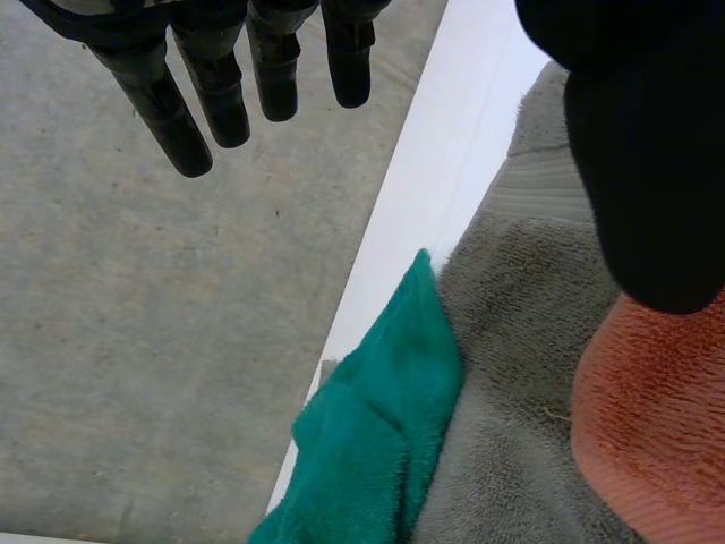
- Estimate the extra distance from the camera to the spot at pixel 270,268 compared with the spot at pixel 513,482. (in inches) Answer in a sentence.
- In this image, the spot at pixel 270,268 is behind the spot at pixel 513,482 by roughly 12.0 in.
- Estimate the extra distance from the camera to the spot at pixel 357,204 compared with the spot at pixel 384,325. (in inches) Answer in a sentence.
- In this image, the spot at pixel 357,204 is behind the spot at pixel 384,325 by roughly 6.2 in.
- Estimate the extra distance from the camera to the spot at pixel 325,355 compared with the spot at pixel 446,258. (in inches) Answer in a sentence.
- In this image, the spot at pixel 325,355 is behind the spot at pixel 446,258 by roughly 6.6 in.
- Distance between the spot at pixel 513,482 and the spot at pixel 270,268 please
(in inches) Answer in a sentence.
- The real-world distance between the spot at pixel 513,482 and the spot at pixel 270,268 is approximately 14.0 in.
